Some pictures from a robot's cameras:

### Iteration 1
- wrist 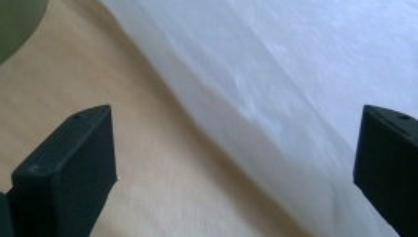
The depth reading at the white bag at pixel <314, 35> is 0.206 m.

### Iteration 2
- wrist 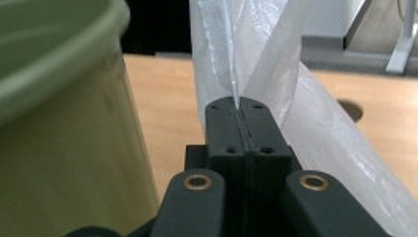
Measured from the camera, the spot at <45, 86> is 0.127 m away.

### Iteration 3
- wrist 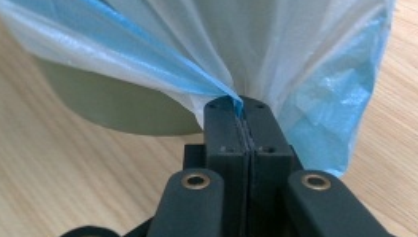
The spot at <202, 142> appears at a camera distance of 0.166 m.
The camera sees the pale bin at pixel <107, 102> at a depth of 0.159 m.
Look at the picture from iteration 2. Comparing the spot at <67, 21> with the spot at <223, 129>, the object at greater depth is the spot at <67, 21>.
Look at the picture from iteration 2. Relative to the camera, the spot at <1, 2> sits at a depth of 0.269 m.
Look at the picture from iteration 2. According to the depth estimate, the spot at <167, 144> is 0.400 m from the camera.
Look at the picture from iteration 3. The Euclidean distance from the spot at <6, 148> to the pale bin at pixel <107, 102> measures 0.055 m.
